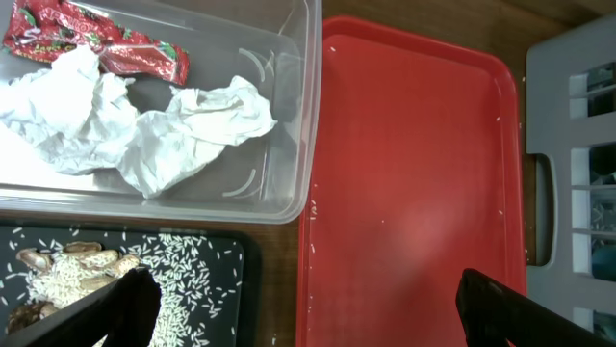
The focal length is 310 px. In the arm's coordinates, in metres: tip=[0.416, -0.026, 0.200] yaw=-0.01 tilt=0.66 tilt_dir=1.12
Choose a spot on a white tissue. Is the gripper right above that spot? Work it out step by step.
White tissue: at (67, 109)
Where the gripper would land: (237, 238)
Gap right in the picture: about -0.134 m
Gap up in the picture: about 0.100 m
Picture right, in the arm's axes = (cos(yaw), sin(yaw)) = (cos(-0.01), sin(-0.01)) = (1.000, -0.010)
Picture up, in the arm's axes = (-sin(yaw), cos(yaw)) = (0.010, 1.000)
Move = gap right * picture right + gap up * picture up = -0.134 * (1.000, -0.010) + 0.100 * (0.010, 1.000) = (-0.133, 0.101) m
New position = tip + move = (0.416, -0.026) + (-0.133, 0.101) = (0.283, 0.075) m
Distance to move = sqrt((-0.133)^2 + 0.101^2) = 0.167 m
Lined up (within 0.02 m)? 0.167 >= 0.02, so no
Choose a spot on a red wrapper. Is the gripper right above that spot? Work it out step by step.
Red wrapper: at (52, 25)
Where the gripper would land: (237, 238)
Gap right in the picture: about -0.155 m
Gap up in the picture: about 0.169 m
Picture right, in the arm's axes = (cos(yaw), sin(yaw)) = (cos(-0.01), sin(-0.01)) = (1.000, -0.010)
Picture up, in the arm's axes = (-sin(yaw), cos(yaw)) = (0.010, 1.000)
Move = gap right * picture right + gap up * picture up = -0.155 * (1.000, -0.010) + 0.169 * (0.010, 1.000) = (-0.153, 0.171) m
New position = tip + move = (0.416, -0.026) + (-0.153, 0.171) = (0.263, 0.145) m
Distance to move = sqrt((-0.153)^2 + 0.171^2) = 0.229 m
Lined up (within 0.02 m)? 0.229 >= 0.02, so no
